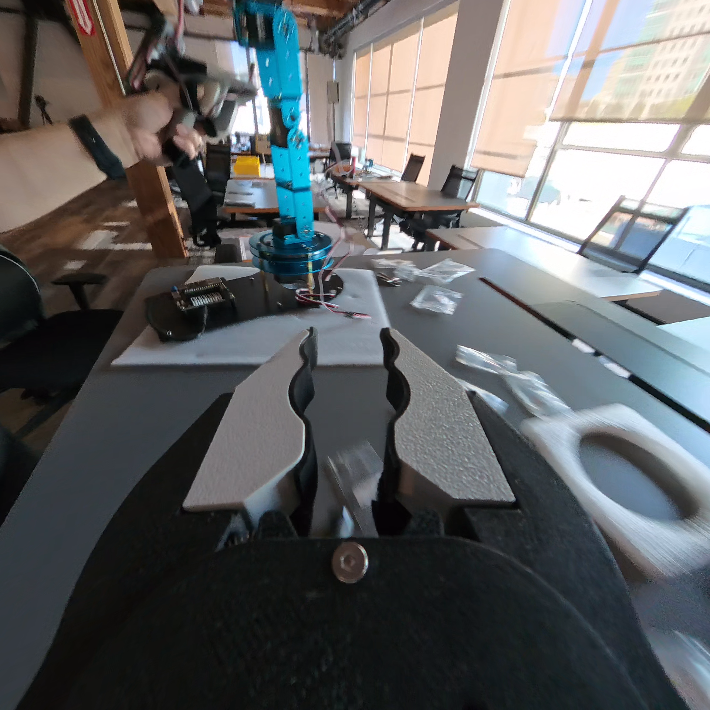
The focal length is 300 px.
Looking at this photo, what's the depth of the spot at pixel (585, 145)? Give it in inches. 125.6 in
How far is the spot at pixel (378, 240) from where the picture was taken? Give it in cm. 413.5 cm
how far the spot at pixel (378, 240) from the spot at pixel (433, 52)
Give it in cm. 363.2 cm
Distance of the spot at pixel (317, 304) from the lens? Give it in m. 0.445 m
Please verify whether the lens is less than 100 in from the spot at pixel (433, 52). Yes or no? no
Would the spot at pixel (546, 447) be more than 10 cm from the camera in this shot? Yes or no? yes
